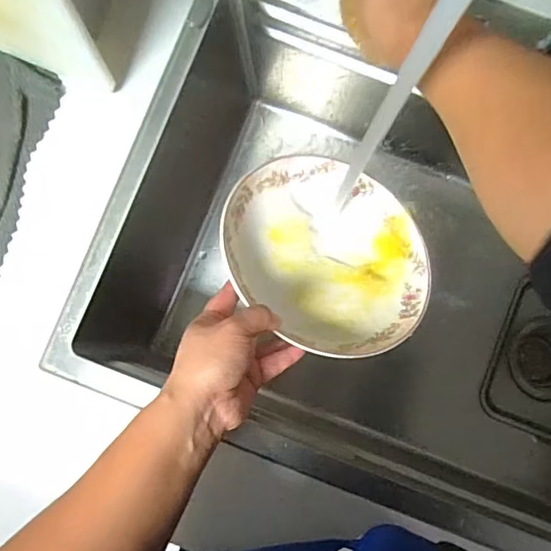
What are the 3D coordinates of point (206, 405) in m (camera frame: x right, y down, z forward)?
(-0.046, 0.087, 0.341)

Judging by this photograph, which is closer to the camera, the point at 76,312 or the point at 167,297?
the point at 76,312

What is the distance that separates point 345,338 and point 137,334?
0.271 meters

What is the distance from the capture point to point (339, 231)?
1.652 ft

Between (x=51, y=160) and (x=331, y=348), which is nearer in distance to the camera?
(x=331, y=348)

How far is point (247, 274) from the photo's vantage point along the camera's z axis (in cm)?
44.0

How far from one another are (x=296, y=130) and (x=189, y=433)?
0.471 meters

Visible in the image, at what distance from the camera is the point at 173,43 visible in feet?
1.607

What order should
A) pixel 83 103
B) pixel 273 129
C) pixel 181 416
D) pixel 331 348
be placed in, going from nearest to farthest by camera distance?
pixel 181 416
pixel 331 348
pixel 83 103
pixel 273 129

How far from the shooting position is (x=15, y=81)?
48.4 cm

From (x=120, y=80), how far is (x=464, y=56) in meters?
0.315

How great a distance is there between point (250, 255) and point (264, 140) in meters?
0.284

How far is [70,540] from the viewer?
27.9cm

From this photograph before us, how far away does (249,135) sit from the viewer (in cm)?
68.5

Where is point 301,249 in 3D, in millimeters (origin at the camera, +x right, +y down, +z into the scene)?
(24, -24, 477)

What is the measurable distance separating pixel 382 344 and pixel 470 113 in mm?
202

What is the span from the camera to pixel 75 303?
0.454m

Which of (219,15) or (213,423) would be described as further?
(219,15)

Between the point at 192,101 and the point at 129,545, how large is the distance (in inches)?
18.62

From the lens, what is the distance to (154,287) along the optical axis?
2.039 feet

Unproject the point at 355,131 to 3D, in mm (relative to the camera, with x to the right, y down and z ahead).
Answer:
(98, -174, 639)

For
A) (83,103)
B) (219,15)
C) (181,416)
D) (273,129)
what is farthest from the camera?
(273,129)

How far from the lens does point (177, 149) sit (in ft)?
2.024
